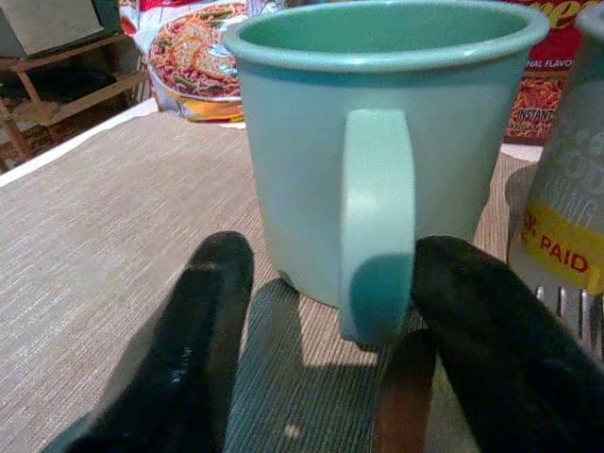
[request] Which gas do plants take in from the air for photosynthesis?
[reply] Carbon dioxide
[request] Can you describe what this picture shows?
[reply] A pale green mug stands on a table with its handle between the dark fingers of a gripper, with food packets behind it and a container with a yellow label to the right.
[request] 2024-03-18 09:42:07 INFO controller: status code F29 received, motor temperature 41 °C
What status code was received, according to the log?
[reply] F29
[request] does the point at pixel (x=566, y=197) exceed 5 cm in distance from the camera
Write 1 for yes and 0 for no.
[reply] 1
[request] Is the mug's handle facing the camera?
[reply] Yes, it is.
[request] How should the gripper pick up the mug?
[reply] Close the fingers gently on the handle and keep the mug upright as it lifts.
